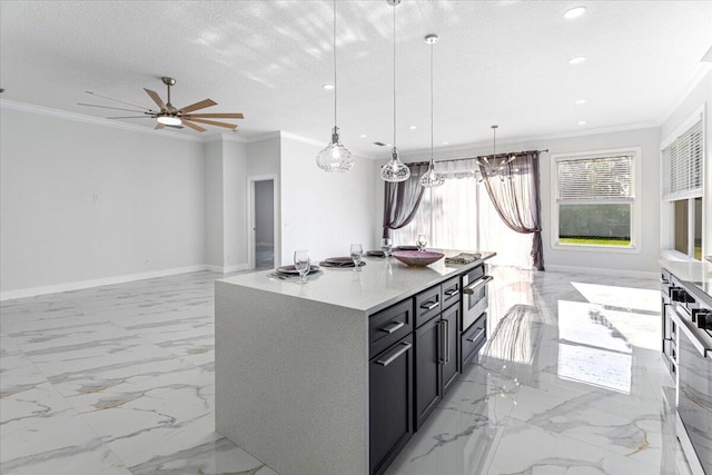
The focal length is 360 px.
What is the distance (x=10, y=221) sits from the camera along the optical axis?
203 inches

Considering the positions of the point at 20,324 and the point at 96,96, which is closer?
the point at 20,324

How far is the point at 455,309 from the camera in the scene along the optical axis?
94.0 inches

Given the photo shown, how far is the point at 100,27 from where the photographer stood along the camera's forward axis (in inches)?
123

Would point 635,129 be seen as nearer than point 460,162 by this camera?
Yes

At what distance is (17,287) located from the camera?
5250 millimetres

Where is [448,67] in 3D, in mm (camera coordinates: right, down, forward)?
(1023, -1874, 3947)

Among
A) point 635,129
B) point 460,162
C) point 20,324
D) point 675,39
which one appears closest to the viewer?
point 675,39

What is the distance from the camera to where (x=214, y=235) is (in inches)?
300

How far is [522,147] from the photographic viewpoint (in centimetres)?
765

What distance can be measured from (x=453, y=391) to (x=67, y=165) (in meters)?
6.57

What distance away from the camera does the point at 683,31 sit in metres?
3.21

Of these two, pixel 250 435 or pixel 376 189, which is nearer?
pixel 250 435

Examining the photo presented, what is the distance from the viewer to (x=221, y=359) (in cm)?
194

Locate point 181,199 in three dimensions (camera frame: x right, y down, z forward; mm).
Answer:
(-3551, -771, 7312)

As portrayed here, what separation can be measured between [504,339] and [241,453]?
2603 millimetres

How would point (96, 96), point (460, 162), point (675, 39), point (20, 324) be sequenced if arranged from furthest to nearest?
point (460, 162) → point (96, 96) → point (20, 324) → point (675, 39)

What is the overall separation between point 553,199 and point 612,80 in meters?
3.29

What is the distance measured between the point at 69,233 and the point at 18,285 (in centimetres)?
99

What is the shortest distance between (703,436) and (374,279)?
1.54 m

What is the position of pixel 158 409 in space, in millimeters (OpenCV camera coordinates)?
(-1235, 1078, 2242)

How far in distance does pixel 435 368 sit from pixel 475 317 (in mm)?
868

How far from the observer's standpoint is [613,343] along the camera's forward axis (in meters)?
3.36
